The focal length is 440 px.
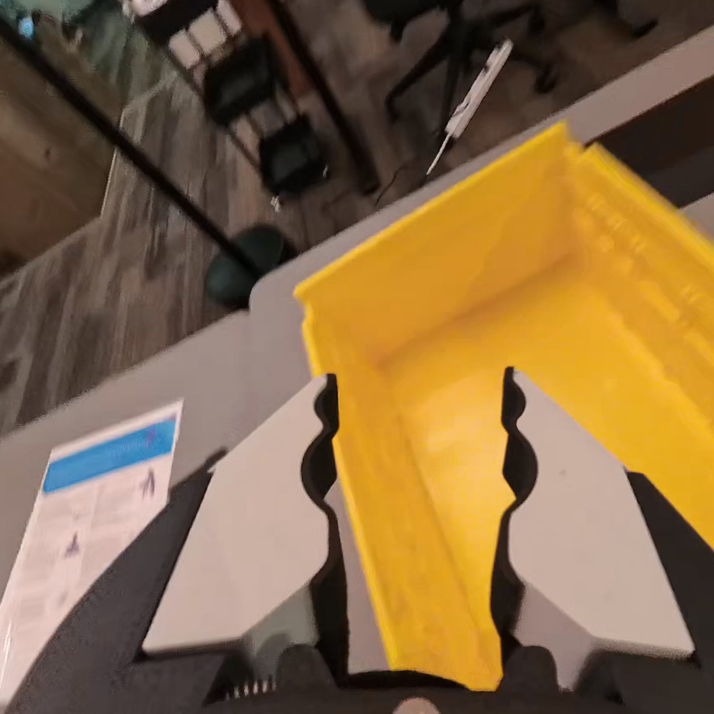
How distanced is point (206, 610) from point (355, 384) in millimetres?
258

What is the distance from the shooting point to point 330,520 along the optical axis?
0.078 m

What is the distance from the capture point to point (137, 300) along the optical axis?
224.9 centimetres

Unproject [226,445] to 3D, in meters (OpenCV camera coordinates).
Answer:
(-0.127, 0.094, 0.461)

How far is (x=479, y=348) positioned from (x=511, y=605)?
30.2cm

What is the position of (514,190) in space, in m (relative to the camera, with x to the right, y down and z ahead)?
(0.112, -0.112, 0.312)

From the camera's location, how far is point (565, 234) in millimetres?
340

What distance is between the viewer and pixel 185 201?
1623mm

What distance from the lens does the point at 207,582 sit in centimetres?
6.9

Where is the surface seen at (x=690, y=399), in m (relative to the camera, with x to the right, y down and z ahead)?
(0.210, 0.027, 0.249)

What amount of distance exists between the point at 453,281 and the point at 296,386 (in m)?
0.182

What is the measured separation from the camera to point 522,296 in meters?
0.357

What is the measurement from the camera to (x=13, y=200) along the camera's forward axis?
2823 millimetres

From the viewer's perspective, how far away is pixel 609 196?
0.858ft

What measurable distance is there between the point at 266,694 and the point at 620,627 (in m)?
0.048

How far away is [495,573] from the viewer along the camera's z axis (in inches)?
2.73
